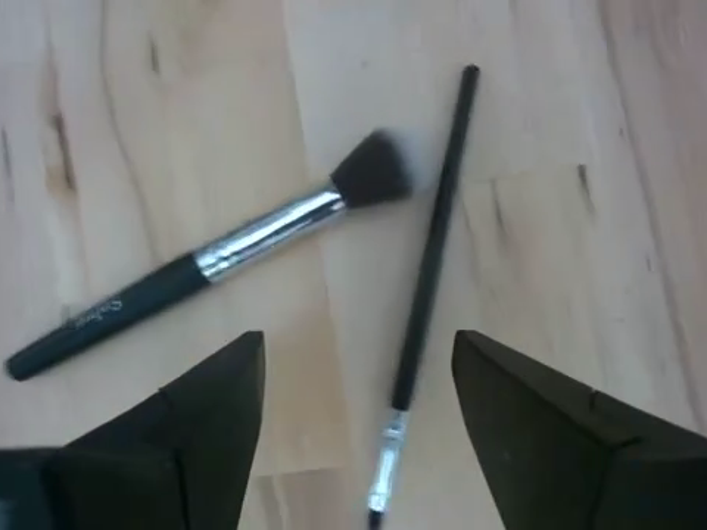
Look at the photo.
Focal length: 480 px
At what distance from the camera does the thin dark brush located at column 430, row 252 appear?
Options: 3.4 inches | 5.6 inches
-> 5.6 inches
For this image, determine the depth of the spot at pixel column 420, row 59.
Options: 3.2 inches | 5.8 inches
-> 5.8 inches
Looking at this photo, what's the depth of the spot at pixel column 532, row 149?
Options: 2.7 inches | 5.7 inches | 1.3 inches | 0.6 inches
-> 5.7 inches
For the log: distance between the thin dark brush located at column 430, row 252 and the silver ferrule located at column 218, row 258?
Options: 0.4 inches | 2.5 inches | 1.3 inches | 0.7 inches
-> 2.5 inches
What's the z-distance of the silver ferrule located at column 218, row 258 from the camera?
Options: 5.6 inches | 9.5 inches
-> 5.6 inches
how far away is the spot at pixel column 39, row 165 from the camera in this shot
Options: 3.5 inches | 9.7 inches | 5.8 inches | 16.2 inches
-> 5.8 inches
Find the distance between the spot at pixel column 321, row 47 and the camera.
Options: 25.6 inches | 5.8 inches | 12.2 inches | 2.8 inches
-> 5.8 inches
